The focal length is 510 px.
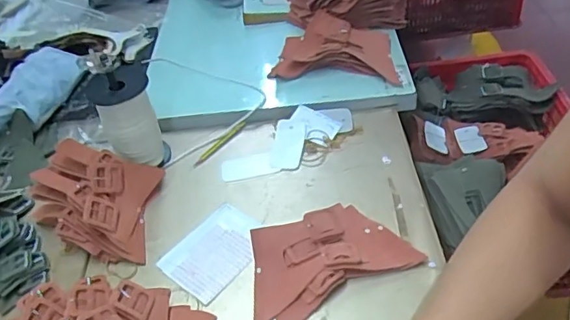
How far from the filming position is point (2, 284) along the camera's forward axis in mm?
742

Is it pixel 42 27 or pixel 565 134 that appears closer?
pixel 565 134

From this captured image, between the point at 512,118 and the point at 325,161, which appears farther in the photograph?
the point at 512,118

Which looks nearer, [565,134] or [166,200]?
[565,134]

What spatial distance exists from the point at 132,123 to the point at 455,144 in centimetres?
69.2

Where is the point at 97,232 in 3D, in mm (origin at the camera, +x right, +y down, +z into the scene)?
(-276, 107, 757)

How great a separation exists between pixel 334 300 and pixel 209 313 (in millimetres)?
168

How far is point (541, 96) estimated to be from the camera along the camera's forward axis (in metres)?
1.180

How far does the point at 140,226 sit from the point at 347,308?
0.345 meters

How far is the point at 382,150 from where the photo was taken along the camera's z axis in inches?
34.50

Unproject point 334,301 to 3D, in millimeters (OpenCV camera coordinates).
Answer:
(66, 187, 678)

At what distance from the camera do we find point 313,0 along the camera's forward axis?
103.6 cm

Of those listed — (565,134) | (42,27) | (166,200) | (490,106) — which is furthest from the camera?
(42,27)

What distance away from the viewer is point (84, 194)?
759 millimetres

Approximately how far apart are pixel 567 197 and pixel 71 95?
3.053ft

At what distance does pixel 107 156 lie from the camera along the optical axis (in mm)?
798

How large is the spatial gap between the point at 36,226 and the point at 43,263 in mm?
88

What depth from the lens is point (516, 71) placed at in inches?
49.31

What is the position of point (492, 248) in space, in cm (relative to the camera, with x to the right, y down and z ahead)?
(15.6, 6.6, 38.6)

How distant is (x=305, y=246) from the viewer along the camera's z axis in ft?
2.409

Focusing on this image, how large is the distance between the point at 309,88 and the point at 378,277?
420 mm

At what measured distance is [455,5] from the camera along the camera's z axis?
5.299 feet

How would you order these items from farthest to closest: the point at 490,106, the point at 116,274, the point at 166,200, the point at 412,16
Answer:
the point at 412,16, the point at 490,106, the point at 166,200, the point at 116,274
